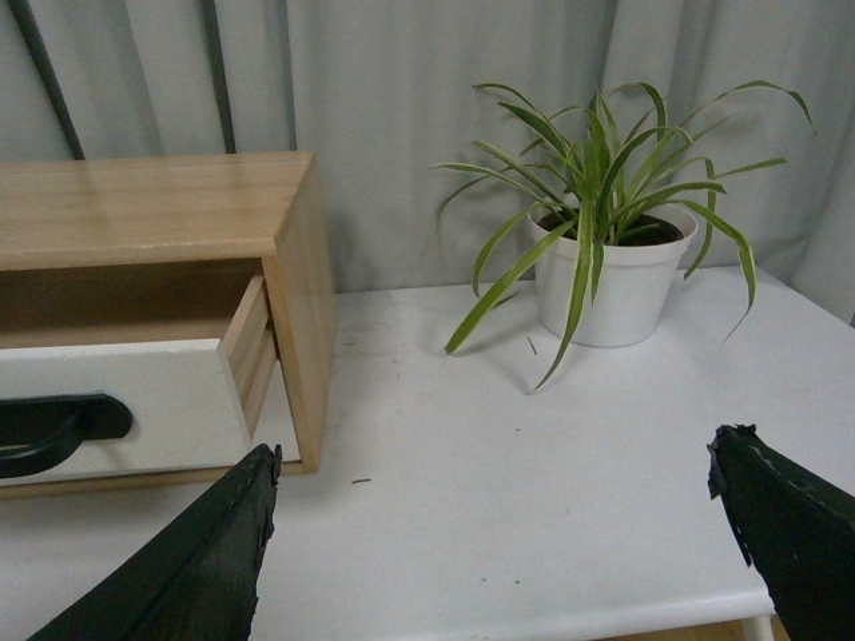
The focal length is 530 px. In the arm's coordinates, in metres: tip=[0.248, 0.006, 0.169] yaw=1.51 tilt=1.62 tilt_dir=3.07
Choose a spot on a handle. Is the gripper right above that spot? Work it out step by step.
Handle: at (43, 430)
Where the gripper would land: below the picture
Offset right in the picture: about -0.196 m
Offset up in the picture: about 0.125 m
Picture right, in the arm's axes = (cos(yaw), sin(yaw)) = (cos(1.51), sin(1.51)) = (0.061, 0.998)
Picture up, in the arm's axes = (-sin(yaw), cos(yaw)) = (-0.998, 0.061)
Move = offset right * picture right + offset up * picture up = -0.196 * (0.061, 0.998) + 0.125 * (-0.998, 0.061) = (-0.137, -0.188) m
Target = tip + move = (0.248, 0.006) + (-0.137, -0.188) = (0.111, -0.182) m
Length of the move = sqrt((-0.137)^2 + (-0.188)^2) = 0.233 m
Lined up (within 0.02 m)? 0.233 >= 0.02, so no
